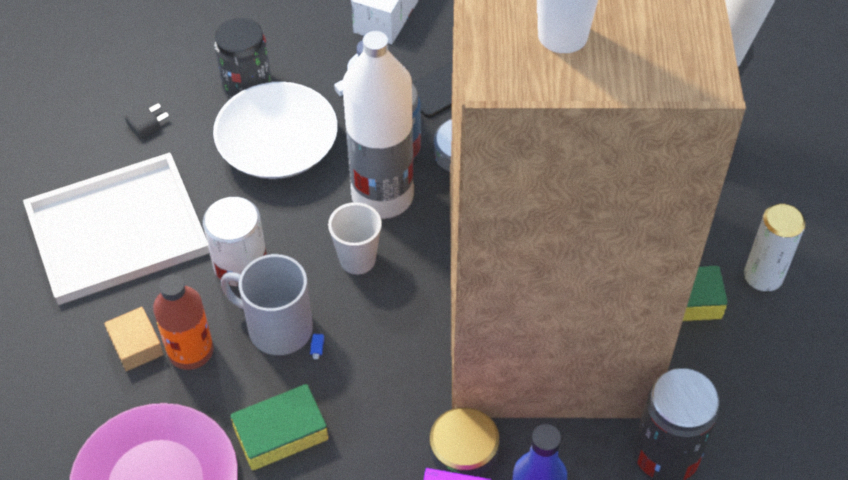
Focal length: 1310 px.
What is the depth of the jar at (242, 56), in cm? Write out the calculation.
True size ≈ 10.3 cm
Endpoints: (235, 18), (248, 88)
Size in pixels = sqrt((248 - 235)^2 + (88 - 18)^2) = 71 px
Distance from the camera = focal length * true size / size in pixels = 1310 * 10.3 / 71 = 190.0 cm
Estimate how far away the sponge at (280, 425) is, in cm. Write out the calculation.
True size ≈ 10.4 cm
Endpoints: (240, 443), (318, 410)
Size in pixels = sqrt((318 - 240)^2 + (443 - 410)^2) = 85 px
Distance from the camera = focal length * true size / size in pixels = 1310 * 10.4 / 85 = 160.3 cm
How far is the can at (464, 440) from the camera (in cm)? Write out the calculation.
True size ≈ 8.4 cm
Endpoints: (430, 435), (498, 446)
Size in pixels = sqrt((498 - 430)^2 + (446 - 435)^2) = 69 px
Distance from the camera = focal length * true size / size in pixels = 1310 * 8.4 / 69 = 159.5 cm
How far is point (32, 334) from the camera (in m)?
1.733
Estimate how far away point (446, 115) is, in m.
1.952
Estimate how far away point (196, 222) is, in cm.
181.5
